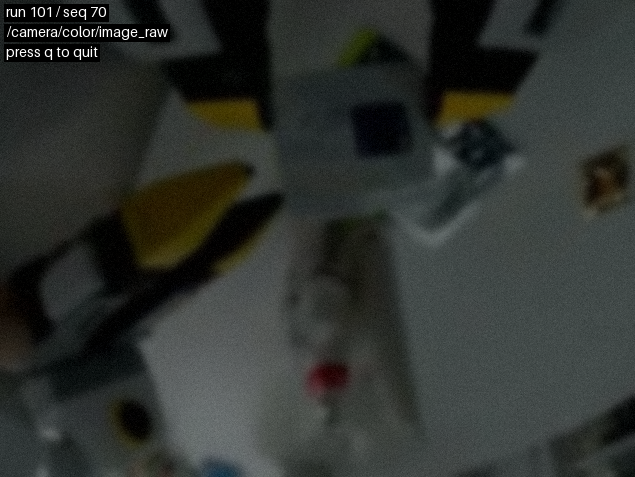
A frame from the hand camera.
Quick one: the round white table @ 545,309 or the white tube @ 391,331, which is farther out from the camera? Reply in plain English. The round white table is the farther one.
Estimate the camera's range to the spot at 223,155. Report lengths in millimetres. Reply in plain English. I'd say 249 mm.
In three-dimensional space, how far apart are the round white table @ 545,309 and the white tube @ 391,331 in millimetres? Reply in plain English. ~287 mm
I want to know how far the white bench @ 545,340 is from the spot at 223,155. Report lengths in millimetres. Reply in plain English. I get 463 mm.
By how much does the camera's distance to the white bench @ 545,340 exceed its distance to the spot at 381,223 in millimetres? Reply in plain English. 105 mm behind.
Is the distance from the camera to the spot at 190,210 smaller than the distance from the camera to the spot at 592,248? yes
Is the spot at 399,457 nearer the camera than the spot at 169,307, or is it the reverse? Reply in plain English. Looks like the spot at 169,307.
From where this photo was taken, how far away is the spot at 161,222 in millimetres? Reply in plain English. 105 mm.
